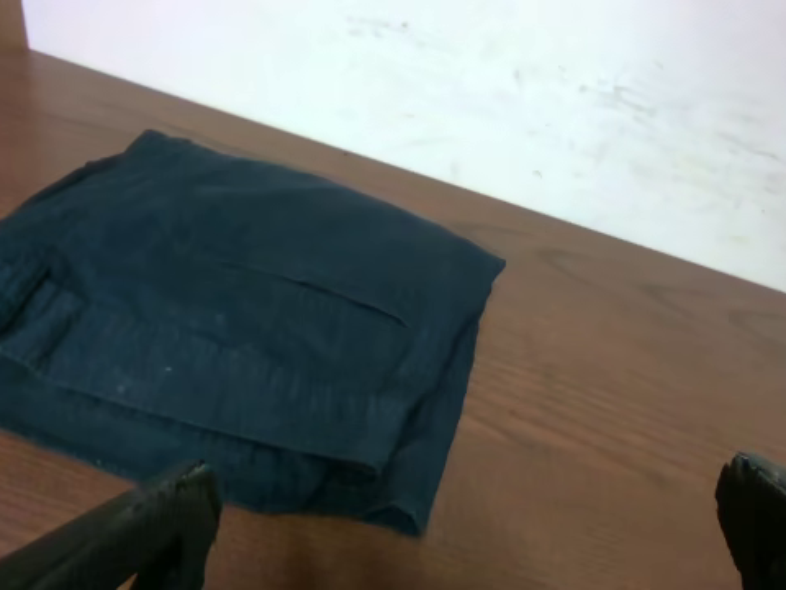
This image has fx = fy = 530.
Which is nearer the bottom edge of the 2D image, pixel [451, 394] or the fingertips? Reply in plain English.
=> The fingertips are nearer the bottom of the 2D image than pixel [451, 394].
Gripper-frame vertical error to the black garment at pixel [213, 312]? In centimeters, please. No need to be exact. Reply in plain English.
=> The up/down offset of the black garment at pixel [213, 312] from the tool axis, in gripper coordinates, is 5 cm down.
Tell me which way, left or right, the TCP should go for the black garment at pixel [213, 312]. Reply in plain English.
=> The side of the gripper that the black garment at pixel [213, 312] is on is the left.
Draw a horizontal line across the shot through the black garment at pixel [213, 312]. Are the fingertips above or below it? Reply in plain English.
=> The fingertips appear below the black garment at pixel [213, 312] in the shot.
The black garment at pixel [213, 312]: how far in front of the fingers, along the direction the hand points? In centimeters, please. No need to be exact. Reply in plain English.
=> Counting only the direction the gripper points, the black garment at pixel [213, 312] is ahead of the jaw tips by 17 cm.
